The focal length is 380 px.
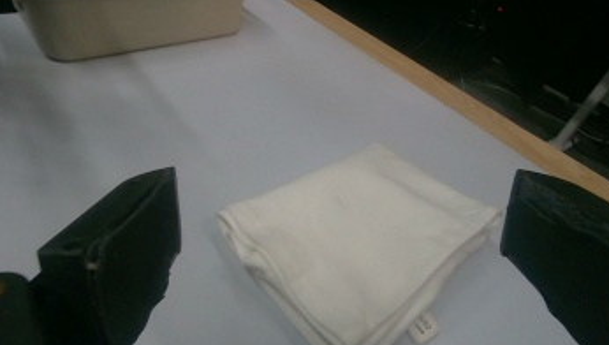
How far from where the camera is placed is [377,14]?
1785 mm

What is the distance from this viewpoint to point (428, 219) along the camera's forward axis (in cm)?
28.0

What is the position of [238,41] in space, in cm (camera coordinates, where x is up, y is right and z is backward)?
(17.8, -9.0, -51.7)

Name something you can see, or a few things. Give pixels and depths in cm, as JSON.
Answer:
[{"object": "towel", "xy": [361, 242], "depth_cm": 26.8}, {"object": "small tag", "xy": [425, 328], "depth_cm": 25.8}, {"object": "bin", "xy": [141, 4], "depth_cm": 41.9}]

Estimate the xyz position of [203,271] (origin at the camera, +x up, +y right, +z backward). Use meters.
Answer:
(-0.069, -0.070, -0.265)

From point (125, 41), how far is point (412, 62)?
1.348 ft

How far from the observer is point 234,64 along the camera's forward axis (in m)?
0.47

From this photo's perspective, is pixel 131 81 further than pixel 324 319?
Yes

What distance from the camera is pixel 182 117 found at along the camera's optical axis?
383mm

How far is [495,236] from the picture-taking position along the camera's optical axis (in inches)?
13.09

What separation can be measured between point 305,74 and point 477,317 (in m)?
0.33

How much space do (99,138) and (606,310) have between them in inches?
14.51

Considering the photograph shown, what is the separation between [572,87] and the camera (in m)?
1.62

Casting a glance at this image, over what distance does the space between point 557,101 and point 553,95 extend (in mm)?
28

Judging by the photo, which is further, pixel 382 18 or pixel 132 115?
pixel 382 18

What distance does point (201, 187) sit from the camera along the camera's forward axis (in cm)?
32.0

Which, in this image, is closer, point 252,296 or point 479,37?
point 252,296

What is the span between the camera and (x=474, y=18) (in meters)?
1.69
